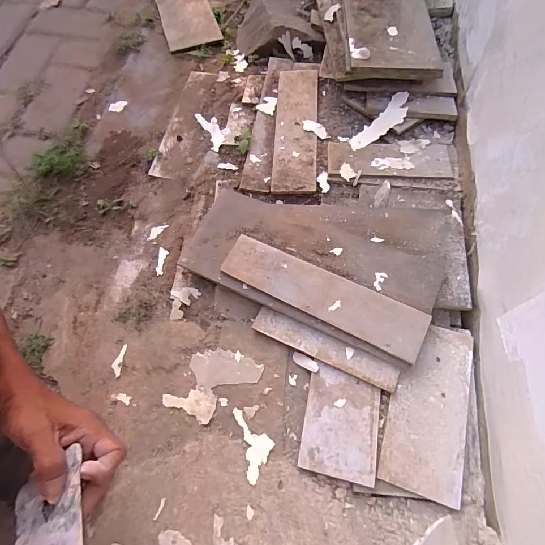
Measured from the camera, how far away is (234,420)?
471mm

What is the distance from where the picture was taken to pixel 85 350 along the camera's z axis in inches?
20.50

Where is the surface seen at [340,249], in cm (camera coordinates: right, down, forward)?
(9.7, -3.5, 51.8)

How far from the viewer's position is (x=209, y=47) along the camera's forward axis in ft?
2.666

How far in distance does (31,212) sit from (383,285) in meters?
0.609

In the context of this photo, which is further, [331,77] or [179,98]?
[179,98]

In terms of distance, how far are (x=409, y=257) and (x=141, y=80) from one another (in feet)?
2.319

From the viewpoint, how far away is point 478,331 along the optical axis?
19.31 inches

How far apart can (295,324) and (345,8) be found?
0.616 meters

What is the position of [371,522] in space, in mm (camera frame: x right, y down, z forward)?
(107, 271, 414)

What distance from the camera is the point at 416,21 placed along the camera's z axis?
64.5 cm

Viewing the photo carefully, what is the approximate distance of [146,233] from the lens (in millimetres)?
613

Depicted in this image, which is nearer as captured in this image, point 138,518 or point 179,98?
point 138,518

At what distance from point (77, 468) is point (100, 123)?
2.170 feet

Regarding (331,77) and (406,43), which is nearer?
(406,43)

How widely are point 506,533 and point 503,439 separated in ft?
0.290

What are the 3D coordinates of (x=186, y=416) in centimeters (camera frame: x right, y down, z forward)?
(-11.5, 18.9, 47.7)

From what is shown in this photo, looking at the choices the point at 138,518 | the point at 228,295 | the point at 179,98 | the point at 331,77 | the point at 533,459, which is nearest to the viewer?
the point at 533,459

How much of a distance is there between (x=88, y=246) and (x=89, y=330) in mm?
156

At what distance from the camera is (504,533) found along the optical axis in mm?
400

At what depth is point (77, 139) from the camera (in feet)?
2.232

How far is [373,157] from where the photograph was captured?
0.599m

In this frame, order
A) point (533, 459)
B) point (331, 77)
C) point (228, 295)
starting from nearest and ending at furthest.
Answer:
1. point (533, 459)
2. point (228, 295)
3. point (331, 77)
